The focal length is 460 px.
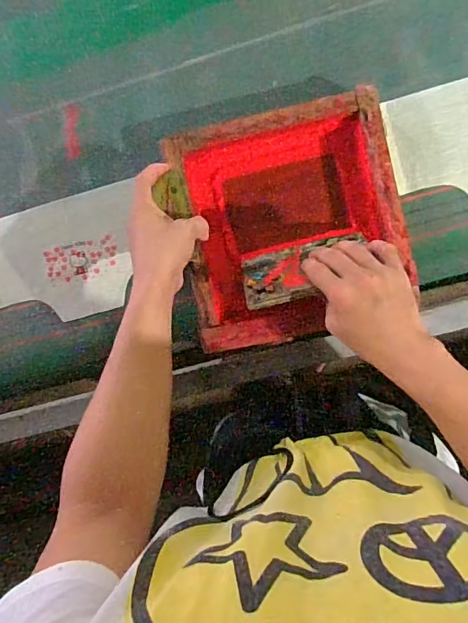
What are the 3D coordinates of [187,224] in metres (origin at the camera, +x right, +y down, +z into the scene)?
(-0.049, -0.093, 0.486)

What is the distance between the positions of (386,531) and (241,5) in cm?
60.4

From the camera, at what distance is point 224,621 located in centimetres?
24.7

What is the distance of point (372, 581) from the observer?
0.273 metres

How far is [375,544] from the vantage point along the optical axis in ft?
1.009

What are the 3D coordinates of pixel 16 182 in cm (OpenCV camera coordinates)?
(-28.4, -16.9, 59.9)

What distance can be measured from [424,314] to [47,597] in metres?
0.477

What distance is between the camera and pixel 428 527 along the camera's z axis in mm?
321

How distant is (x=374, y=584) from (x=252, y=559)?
0.074 m

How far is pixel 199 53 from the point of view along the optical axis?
0.580m

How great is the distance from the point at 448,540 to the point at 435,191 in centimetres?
40.1

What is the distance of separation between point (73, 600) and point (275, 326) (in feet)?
1.169

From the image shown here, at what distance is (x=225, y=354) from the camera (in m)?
0.566

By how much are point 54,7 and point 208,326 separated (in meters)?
0.451

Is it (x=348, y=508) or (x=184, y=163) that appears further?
(x=184, y=163)

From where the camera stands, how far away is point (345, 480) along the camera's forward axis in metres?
0.399

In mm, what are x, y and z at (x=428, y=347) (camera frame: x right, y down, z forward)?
(184, 34, 435)

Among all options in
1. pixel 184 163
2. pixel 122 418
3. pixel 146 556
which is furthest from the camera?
pixel 184 163

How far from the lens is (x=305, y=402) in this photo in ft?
1.861

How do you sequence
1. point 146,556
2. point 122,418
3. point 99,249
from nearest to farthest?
point 146,556 → point 122,418 → point 99,249

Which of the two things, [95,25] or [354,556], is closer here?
[354,556]

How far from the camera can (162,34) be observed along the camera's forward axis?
0.579 m
